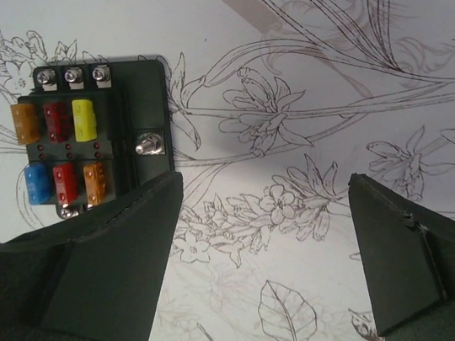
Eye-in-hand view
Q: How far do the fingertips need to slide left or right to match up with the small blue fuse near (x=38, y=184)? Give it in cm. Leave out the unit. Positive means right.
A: -10.7
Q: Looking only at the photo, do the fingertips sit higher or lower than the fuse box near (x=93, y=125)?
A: lower
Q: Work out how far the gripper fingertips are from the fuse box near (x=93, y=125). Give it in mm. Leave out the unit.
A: 82
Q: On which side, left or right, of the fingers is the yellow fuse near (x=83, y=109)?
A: left
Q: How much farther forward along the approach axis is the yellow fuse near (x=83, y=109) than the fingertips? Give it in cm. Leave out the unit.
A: 2.5
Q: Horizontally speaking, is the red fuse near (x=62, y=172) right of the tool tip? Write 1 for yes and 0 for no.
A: 0
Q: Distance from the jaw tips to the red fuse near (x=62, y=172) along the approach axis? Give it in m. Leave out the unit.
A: 0.007
